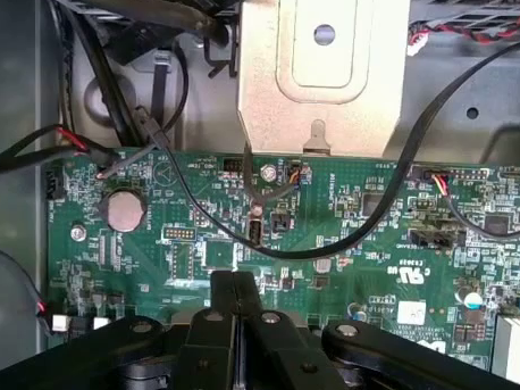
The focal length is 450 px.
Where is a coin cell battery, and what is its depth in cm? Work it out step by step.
Location: (124, 209)
Edges: (113, 190), (135, 229)
Size in the image = √((135 - 113)² + (229 - 190)²) = 45 px
Physical size ≈ 2.2 cm
Depth = focal length · physical size / size in the image = 450 · 2.2 / 45 = 22.0 cm
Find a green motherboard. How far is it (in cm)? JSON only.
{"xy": [290, 214], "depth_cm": 22.1}
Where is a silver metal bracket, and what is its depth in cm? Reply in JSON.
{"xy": [323, 32], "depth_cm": 12.9}
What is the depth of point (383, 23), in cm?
12.8
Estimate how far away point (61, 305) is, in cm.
23.5
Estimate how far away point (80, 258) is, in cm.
23.3
